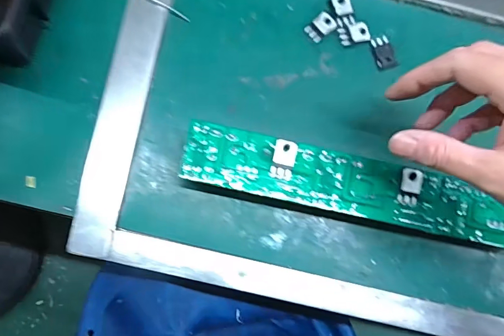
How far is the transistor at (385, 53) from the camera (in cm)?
29.9
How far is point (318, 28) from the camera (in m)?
0.296
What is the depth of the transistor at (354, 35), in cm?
29.8
